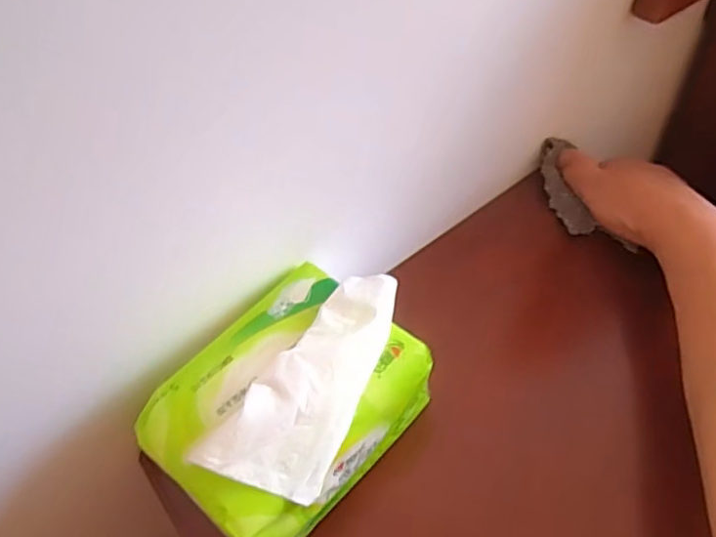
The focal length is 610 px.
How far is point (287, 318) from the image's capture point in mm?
332

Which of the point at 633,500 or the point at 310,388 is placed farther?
the point at 633,500

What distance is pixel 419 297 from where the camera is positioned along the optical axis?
41.6 cm

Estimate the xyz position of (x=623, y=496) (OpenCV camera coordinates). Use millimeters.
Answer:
(153, 132, 342)

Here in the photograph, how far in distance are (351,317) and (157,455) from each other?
0.115m

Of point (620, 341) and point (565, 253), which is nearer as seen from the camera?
point (620, 341)

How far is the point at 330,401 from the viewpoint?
0.287 m

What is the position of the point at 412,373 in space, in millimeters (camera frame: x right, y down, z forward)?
(29, 55, 315)

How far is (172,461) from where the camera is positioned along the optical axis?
0.940ft

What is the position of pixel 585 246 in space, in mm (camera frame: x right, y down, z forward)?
(162, -15, 427)

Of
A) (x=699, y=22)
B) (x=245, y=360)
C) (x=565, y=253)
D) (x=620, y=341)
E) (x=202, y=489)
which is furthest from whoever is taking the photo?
(x=699, y=22)

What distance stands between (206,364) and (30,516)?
258 millimetres

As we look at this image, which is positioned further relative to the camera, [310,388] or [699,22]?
[699,22]

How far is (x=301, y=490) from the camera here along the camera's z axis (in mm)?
278

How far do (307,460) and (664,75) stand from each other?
17.65 inches

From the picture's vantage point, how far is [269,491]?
0.898 ft

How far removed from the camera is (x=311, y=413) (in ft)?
0.932

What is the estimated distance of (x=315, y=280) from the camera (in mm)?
343

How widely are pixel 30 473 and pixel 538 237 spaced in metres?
0.404

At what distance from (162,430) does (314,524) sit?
9.6 centimetres

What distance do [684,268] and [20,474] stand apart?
0.458 metres

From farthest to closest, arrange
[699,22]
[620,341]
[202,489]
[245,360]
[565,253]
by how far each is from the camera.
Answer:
[699,22]
[565,253]
[620,341]
[245,360]
[202,489]

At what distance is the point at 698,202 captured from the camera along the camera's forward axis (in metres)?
0.359
